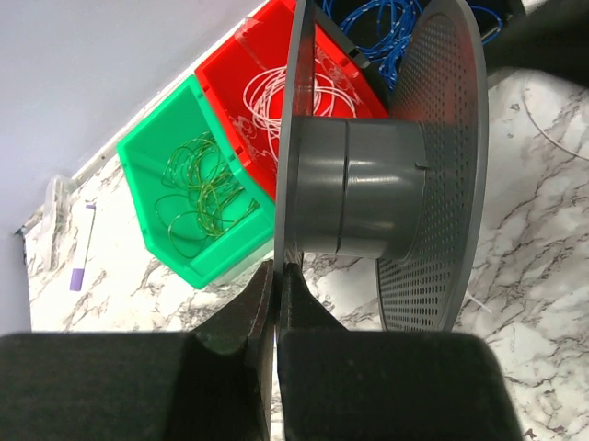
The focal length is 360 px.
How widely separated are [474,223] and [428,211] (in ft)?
0.137

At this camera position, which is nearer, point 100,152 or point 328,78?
point 328,78

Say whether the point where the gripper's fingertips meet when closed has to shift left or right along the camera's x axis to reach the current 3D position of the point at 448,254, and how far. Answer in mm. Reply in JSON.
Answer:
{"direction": "right", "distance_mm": 66}

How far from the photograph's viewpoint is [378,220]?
0.184 metres

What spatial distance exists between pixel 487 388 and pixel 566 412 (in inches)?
11.03

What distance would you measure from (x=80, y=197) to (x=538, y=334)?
593 millimetres

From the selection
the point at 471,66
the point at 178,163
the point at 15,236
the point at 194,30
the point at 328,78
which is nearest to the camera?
the point at 471,66

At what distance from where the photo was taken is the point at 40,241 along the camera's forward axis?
56.1 cm

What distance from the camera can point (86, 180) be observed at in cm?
55.9

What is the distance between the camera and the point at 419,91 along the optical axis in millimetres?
176

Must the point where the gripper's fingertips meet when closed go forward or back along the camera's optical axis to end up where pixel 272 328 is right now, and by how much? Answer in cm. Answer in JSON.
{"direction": "back", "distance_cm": 6.7}

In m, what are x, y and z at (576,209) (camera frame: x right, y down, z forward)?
(0.202, -0.012, 0.258)

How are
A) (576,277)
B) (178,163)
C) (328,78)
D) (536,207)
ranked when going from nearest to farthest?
(576,277), (536,207), (328,78), (178,163)

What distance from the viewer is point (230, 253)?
0.344m

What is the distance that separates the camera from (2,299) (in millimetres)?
561

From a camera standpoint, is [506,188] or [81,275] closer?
[506,188]

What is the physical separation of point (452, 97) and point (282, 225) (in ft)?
0.269

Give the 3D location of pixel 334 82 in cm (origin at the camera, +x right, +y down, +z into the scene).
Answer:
(3.8, -14.6, 36.7)

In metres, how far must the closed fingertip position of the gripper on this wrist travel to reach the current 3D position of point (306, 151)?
0.067

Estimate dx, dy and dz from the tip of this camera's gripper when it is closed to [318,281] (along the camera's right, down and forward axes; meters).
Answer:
(0.027, 0.034, 0.186)

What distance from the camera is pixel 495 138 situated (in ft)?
0.969

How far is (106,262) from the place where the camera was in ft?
1.575

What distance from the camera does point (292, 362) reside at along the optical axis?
0.105 ft

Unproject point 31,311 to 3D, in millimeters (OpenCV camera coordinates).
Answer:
(-395, 130, 530)

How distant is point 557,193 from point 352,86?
0.175m

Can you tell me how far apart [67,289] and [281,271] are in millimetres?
500
